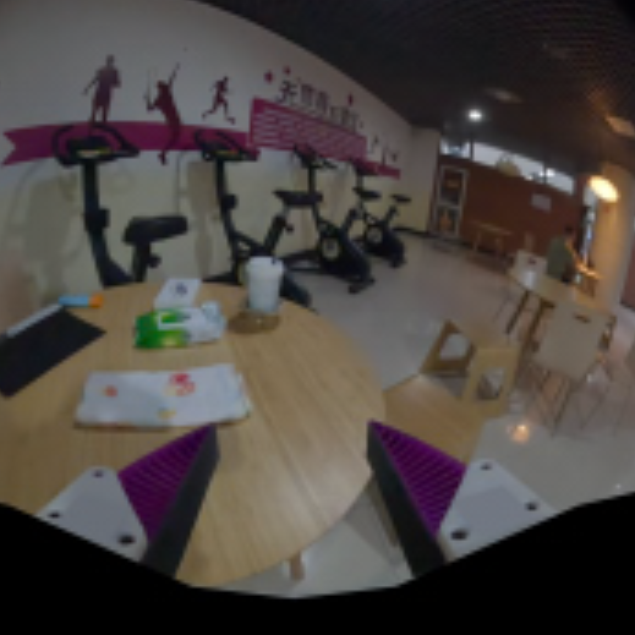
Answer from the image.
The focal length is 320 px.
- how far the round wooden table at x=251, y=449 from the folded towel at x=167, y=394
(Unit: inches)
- Straight line: 7.0 inches.
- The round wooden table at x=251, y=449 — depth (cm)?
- Looks like 44.1 centimetres.
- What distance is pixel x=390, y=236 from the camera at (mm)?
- That's 4494 millimetres.
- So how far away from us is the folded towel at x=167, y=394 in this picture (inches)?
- The folded towel at x=167, y=394 sits about 19.4 inches away.
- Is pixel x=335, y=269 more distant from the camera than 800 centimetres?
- no
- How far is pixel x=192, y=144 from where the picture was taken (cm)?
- I'd say 219.4 centimetres.
